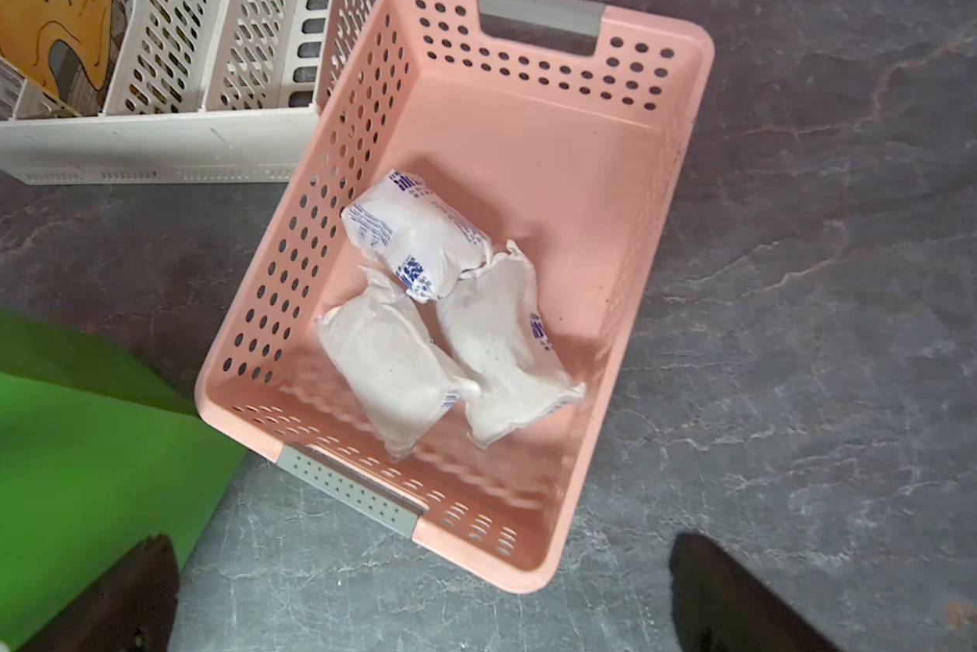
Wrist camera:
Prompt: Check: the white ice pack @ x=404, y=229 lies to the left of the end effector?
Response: yes

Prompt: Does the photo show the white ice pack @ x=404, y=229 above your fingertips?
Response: Yes.

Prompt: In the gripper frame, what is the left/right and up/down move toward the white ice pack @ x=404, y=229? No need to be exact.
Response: Move 1 centimetre to the left and 4 centimetres down.

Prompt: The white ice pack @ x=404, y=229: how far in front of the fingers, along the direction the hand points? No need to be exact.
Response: About 25 centimetres, forward only.

